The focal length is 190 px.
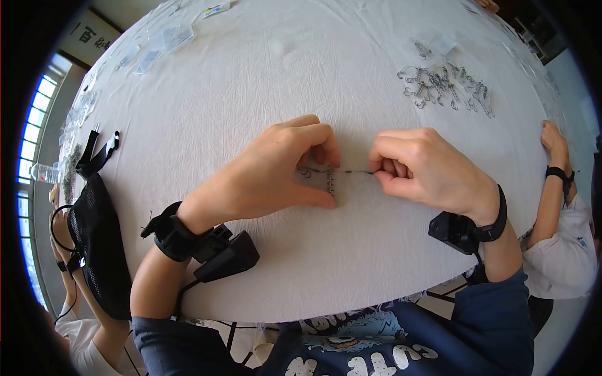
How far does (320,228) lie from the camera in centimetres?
18.9

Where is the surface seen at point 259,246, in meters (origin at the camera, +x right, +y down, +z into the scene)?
(-0.055, 0.052, 0.189)

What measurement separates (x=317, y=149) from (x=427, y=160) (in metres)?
0.107

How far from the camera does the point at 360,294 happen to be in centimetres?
18.3

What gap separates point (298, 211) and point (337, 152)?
0.228 feet

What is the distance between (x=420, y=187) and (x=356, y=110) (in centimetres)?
11.3

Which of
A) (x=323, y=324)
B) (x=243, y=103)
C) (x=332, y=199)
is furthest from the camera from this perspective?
(x=323, y=324)

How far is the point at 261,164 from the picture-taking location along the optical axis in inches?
5.00

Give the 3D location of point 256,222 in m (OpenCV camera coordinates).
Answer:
(-0.058, 0.027, 0.190)

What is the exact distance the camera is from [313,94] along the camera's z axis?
0.201 meters

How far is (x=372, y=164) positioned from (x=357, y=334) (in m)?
0.298

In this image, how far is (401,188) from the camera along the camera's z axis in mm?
160

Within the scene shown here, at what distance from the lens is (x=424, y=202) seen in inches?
5.81

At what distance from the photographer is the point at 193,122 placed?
0.658 feet

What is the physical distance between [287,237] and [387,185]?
0.110m

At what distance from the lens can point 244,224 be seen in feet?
0.623

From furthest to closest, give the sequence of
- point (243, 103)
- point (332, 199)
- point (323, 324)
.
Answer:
point (323, 324), point (243, 103), point (332, 199)

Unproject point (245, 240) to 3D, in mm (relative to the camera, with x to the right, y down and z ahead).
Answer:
(-61, 40, 162)

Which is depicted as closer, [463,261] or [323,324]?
[463,261]

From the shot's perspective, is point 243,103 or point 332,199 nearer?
point 332,199

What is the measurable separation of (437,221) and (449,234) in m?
0.022

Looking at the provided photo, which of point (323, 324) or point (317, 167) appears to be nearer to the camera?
point (317, 167)

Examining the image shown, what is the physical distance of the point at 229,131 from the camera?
0.198 m
